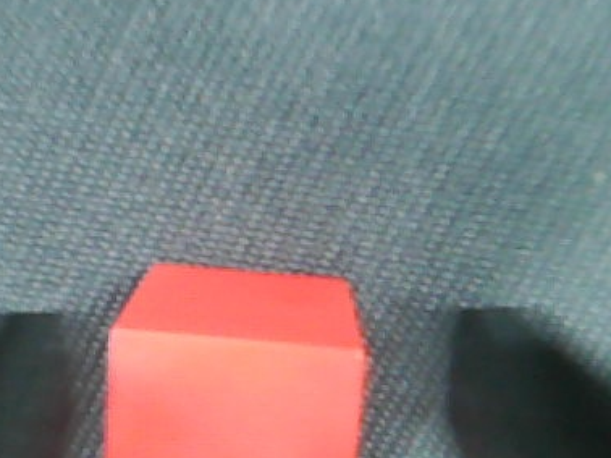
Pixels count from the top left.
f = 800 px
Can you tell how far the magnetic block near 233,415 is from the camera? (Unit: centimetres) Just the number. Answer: 10.9
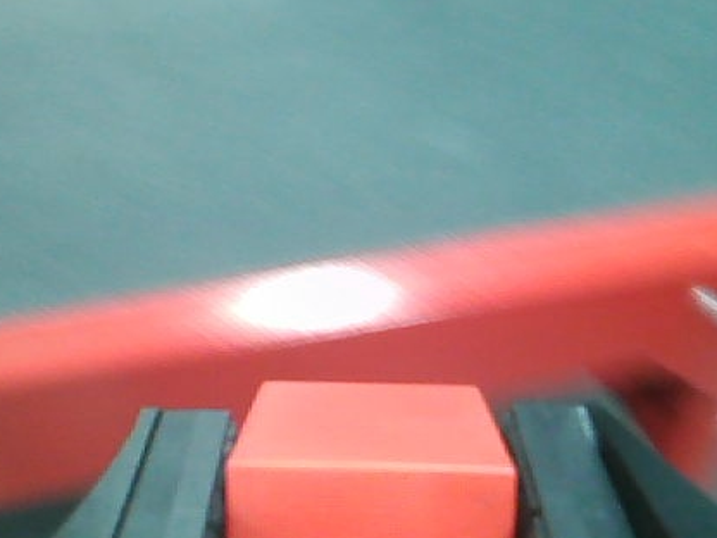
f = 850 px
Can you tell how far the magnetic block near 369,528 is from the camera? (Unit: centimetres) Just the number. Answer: 10.0
